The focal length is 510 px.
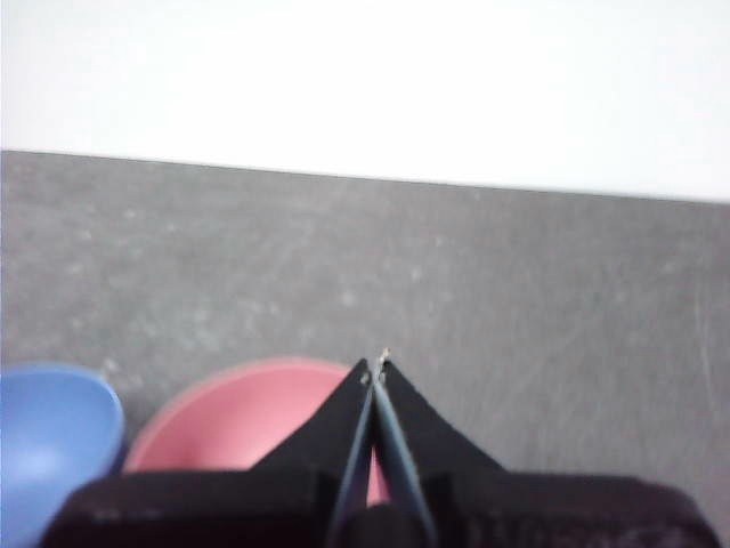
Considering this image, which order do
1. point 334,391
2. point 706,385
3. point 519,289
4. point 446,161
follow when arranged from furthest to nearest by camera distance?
point 446,161
point 519,289
point 706,385
point 334,391

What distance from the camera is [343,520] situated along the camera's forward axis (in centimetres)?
8.1

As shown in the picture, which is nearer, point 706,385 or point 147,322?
point 706,385

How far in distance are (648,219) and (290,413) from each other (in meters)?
0.556

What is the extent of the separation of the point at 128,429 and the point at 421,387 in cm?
22.8

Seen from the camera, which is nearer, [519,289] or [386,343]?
[386,343]

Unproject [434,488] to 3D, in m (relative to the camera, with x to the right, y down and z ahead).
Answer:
(0.008, 0.029, 0.069)

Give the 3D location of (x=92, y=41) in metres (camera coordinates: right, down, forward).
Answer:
(-0.429, -0.352, 0.786)

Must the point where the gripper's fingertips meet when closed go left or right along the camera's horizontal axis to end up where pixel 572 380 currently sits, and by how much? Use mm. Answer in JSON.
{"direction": "right", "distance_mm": 163}

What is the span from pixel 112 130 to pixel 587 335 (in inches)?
31.48

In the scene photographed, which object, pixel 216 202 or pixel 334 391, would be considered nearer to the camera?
pixel 334 391

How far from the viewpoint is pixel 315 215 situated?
27.45 inches

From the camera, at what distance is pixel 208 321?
1.638 feet

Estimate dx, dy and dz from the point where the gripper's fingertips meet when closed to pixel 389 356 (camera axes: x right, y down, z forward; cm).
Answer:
(1.2, 4.4, 32.8)

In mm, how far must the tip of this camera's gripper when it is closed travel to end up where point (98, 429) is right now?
287

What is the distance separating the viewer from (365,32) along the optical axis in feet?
2.329

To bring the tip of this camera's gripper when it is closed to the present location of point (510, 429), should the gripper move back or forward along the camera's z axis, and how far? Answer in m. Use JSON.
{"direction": "forward", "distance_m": 0.264}

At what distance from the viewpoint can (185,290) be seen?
0.543 m

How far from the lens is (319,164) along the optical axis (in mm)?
827

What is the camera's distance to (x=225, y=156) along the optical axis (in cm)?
85.2

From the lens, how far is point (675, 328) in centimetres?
48.7

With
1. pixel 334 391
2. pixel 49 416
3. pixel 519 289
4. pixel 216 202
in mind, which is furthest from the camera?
pixel 216 202

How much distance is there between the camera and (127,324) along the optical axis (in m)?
0.494

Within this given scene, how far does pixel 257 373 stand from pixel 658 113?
0.641 m

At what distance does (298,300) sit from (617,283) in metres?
0.339

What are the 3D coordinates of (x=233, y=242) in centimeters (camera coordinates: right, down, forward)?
(-17.3, -3.7, 63.1)

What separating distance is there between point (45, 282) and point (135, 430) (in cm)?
26.5
